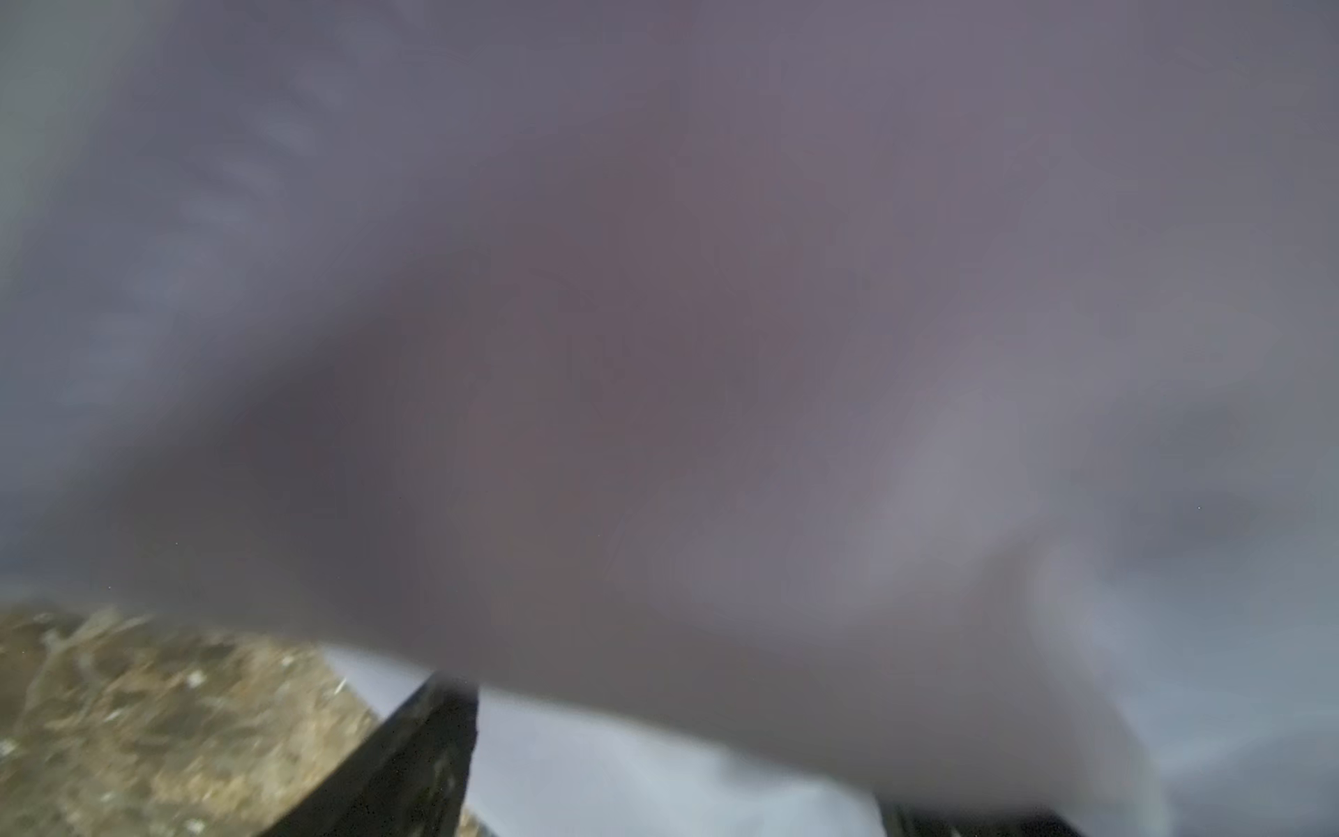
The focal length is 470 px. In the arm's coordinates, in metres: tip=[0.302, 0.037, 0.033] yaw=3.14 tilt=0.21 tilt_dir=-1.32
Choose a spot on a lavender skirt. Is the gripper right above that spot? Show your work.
Lavender skirt: at (724, 326)
Where the gripper would land: (673, 612)
Error right in the picture ≈ 0.010 m
Error up in the picture ≈ 0.066 m
Picture right, in the arm's axes = (cos(yaw), sin(yaw)) = (cos(3.14), sin(3.14)) = (-1.000, 0.002)
Picture up, in the arm's axes = (-sin(yaw), cos(yaw)) = (-0.002, -1.000)
Move = error right · picture right + error up · picture up = 0.010 · (-1.000, 0.002) + 0.066 · (-0.002, -1.000) = (-0.010, -0.066) m
Goal = tip + move = (0.302, 0.037) + (-0.010, -0.066) = (0.292, -0.029) m
Distance to move = √((-0.010)² + (-0.066)²) = 0.067 m
Lined up (within 0.02 m)? 0.067 ≥ 0.02, so no
